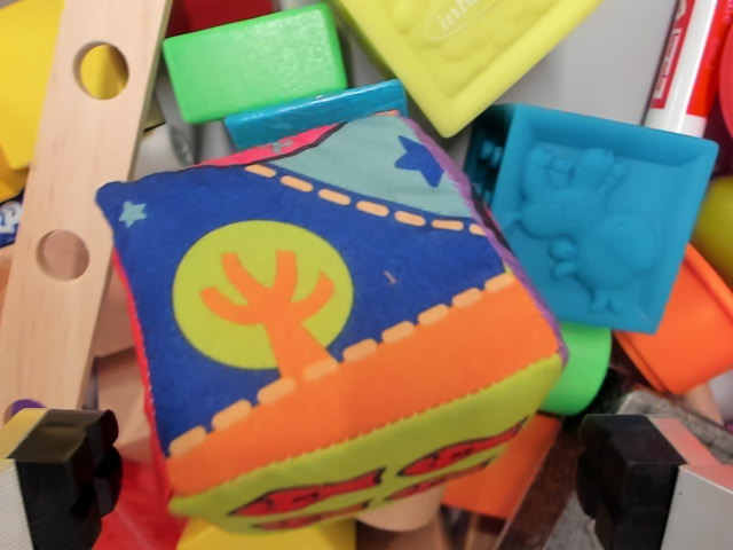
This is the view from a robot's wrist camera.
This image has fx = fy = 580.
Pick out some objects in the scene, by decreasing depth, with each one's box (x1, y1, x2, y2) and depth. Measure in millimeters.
orange block: [443, 415, 561, 519], 216 mm
red and white marker: [645, 0, 733, 136], 184 mm
orange plastic cup: [614, 245, 733, 394], 183 mm
yellow rubber block: [0, 0, 126, 170], 171 mm
wooden plank with holes: [0, 0, 171, 415], 164 mm
blue rubber block: [479, 105, 718, 333], 159 mm
green wooden block: [163, 3, 347, 124], 154 mm
yellow block: [332, 0, 602, 136], 148 mm
blue rubber block: [224, 79, 408, 150], 143 mm
soft fabric cube: [97, 116, 565, 533], 109 mm

